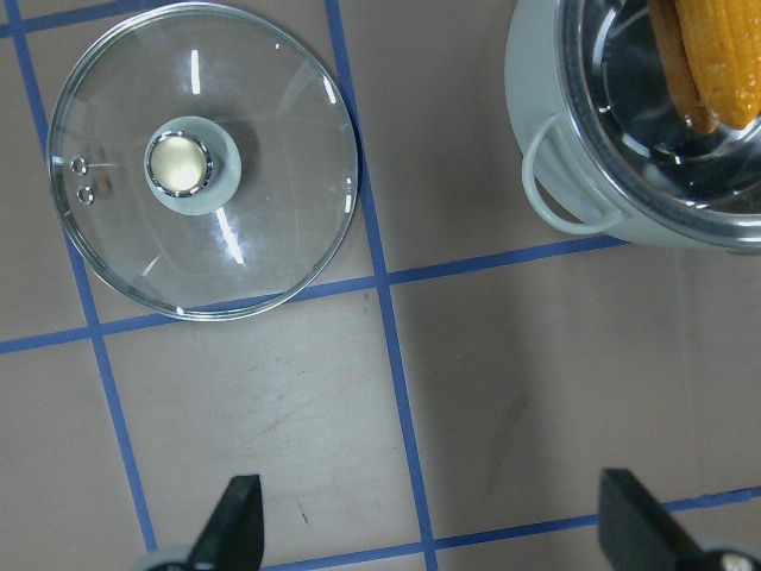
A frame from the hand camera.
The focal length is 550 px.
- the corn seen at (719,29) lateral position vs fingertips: Right by 7.7 in
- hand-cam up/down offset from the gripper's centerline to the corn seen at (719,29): Up by 7.8 in
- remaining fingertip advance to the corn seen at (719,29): 7.8 in
